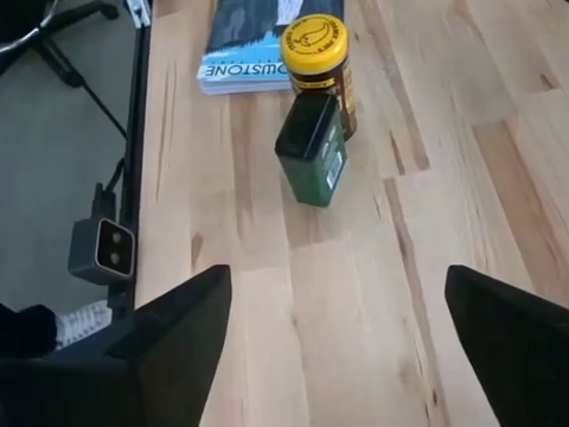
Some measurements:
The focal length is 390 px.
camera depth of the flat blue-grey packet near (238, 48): 426 millimeters
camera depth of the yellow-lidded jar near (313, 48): 267 millimeters
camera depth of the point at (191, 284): 91 millimeters
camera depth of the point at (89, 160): 1493 millimeters
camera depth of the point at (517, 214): 296 millimeters
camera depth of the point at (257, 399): 286 millimeters
